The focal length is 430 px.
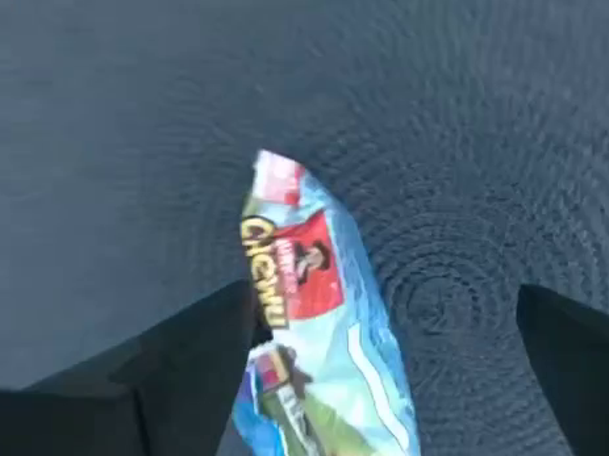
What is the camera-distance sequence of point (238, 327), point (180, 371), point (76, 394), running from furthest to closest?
point (238, 327), point (180, 371), point (76, 394)

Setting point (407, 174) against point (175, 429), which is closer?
point (175, 429)

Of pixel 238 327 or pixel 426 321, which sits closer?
pixel 238 327

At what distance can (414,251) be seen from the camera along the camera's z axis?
0.449 ft

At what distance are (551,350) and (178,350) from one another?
0.072 meters

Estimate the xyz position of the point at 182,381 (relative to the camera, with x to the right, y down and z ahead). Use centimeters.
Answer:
(-2.0, 2.5, 7.1)

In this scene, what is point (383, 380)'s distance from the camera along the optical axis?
121 mm

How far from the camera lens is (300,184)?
115 mm

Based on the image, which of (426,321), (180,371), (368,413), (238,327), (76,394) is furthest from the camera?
(426,321)

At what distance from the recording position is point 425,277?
5.45 inches

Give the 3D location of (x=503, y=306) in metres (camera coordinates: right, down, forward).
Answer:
(0.066, 0.026, 0.136)

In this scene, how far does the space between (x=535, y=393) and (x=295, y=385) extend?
0.286ft

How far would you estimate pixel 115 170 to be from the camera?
14.6 cm

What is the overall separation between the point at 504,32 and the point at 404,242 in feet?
0.225

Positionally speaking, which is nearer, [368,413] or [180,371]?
[180,371]

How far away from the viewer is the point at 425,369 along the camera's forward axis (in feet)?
0.481

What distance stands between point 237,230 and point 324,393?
0.059m

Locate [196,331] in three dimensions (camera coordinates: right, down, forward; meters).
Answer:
(-0.019, 0.018, 0.076)

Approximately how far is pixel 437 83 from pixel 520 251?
0.194 ft

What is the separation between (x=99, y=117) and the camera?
0.468 ft

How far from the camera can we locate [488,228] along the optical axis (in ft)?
0.430

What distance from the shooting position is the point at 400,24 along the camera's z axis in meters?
0.121

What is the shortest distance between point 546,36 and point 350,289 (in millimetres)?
91
